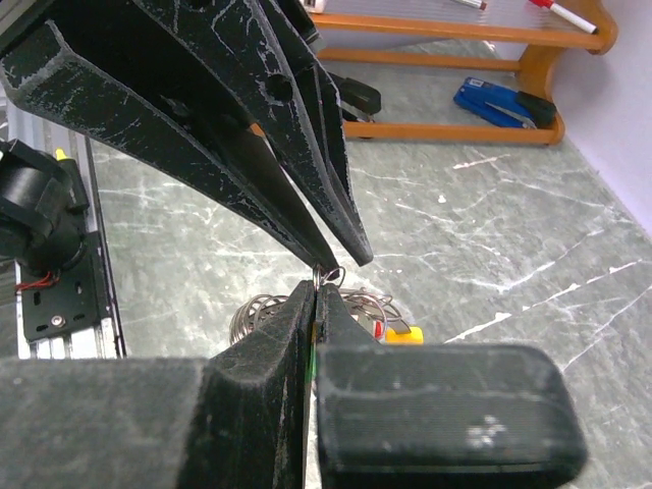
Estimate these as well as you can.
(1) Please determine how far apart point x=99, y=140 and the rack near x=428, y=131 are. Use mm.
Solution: Measured in 3D, the distance from point x=99, y=140 to the rack near x=428, y=131 is 545 mm.
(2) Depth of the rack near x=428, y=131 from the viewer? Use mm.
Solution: The distance between the lens and the rack near x=428, y=131 is 596 mm.
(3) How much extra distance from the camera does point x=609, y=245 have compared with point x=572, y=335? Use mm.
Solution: The camera's distance to point x=609, y=245 is greater than its distance to point x=572, y=335 by 76 mm.
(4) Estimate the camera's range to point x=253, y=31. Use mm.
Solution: The camera sees point x=253, y=31 at a depth of 100 mm.
